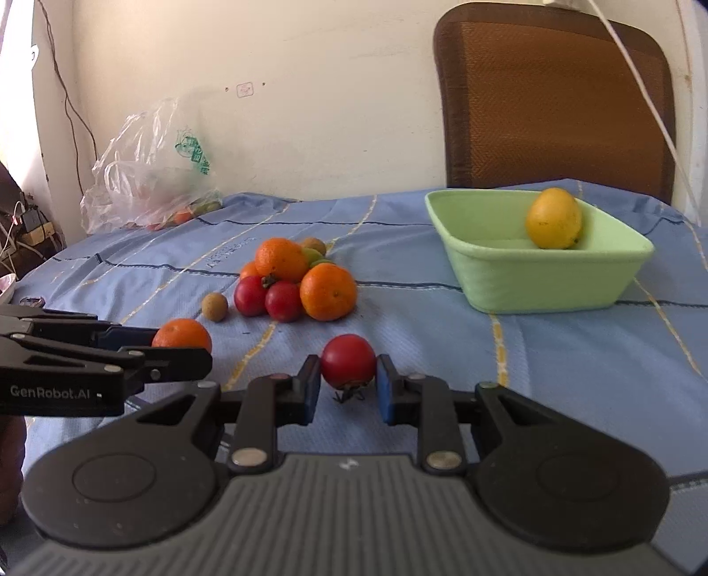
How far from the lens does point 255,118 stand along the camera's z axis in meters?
0.487

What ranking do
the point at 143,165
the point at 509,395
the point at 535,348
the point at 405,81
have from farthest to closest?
the point at 143,165
the point at 405,81
the point at 535,348
the point at 509,395

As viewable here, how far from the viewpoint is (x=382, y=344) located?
0.193m

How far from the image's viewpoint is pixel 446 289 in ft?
0.797

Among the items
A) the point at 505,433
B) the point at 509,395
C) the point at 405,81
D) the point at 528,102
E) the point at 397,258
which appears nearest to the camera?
the point at 505,433

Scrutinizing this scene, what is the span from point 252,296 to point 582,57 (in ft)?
1.589

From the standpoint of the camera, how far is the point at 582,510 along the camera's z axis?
35 millimetres

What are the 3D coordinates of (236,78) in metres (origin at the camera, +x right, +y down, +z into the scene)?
(-0.187, -0.351, 0.456)

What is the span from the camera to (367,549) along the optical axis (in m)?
0.035

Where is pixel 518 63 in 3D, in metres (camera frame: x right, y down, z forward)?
(0.218, -0.284, 0.308)

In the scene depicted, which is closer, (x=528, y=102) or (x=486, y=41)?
(x=486, y=41)

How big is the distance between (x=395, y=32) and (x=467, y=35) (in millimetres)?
104

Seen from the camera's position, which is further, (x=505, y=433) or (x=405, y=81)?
(x=405, y=81)

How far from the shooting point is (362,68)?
39.9 centimetres

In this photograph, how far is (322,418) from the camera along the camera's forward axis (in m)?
0.153

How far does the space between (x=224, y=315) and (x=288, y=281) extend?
0.192 feet

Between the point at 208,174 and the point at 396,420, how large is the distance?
1.924 ft

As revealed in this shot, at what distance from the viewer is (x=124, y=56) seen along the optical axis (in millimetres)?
473

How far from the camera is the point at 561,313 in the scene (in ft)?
0.644

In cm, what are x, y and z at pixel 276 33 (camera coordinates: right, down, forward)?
(-11.1, -39.5, 39.8)

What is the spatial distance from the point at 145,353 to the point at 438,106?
0.446m

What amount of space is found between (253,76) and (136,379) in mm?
511
